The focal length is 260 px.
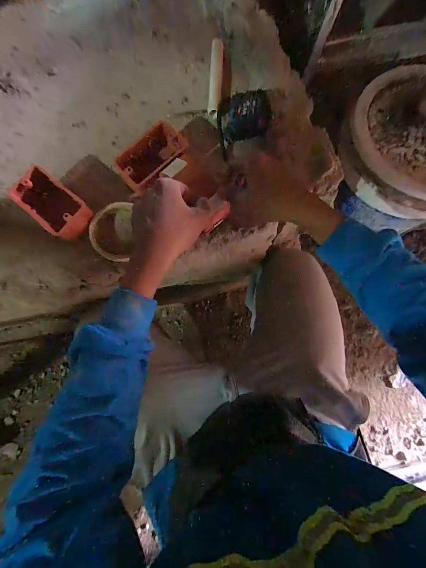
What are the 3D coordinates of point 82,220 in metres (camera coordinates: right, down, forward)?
(-0.187, -0.091, 0.369)

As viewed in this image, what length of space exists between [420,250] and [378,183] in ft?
1.487

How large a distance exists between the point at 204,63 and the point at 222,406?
57.8 cm

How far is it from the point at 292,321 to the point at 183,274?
0.212m

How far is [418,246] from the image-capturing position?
78.4cm

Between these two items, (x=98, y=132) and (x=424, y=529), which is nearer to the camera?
(x=424, y=529)

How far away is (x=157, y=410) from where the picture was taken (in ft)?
1.376

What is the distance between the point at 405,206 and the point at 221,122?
1.233 feet

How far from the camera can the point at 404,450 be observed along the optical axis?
0.676 m

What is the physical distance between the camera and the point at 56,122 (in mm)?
426

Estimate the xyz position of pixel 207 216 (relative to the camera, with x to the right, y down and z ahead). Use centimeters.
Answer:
(-0.8, -10.3, 39.3)

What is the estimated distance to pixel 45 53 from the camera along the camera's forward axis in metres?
0.441

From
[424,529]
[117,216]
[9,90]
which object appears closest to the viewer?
[424,529]

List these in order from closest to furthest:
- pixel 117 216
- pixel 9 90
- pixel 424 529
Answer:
pixel 424 529
pixel 117 216
pixel 9 90

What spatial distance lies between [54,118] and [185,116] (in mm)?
215

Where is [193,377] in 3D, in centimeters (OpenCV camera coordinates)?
(-3.4, 16.2, 44.8)

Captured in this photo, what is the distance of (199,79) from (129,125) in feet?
0.474

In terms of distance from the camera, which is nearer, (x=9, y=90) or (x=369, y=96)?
(x=9, y=90)

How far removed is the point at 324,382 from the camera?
1.397 ft

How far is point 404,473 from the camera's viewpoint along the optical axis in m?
0.666

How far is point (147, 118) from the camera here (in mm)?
438

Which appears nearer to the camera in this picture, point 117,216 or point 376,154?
point 117,216

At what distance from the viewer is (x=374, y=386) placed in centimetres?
71.5
